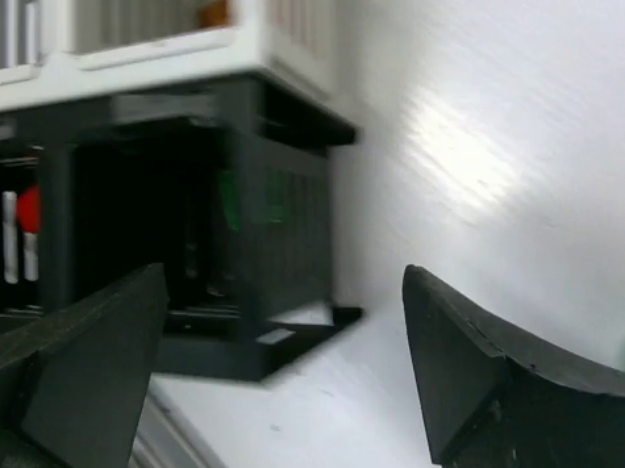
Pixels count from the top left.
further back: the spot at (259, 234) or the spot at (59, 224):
spot at (59, 224)
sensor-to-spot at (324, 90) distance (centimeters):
24.1
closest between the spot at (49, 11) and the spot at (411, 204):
spot at (49, 11)
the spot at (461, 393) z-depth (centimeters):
9.7
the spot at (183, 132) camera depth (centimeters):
18.9
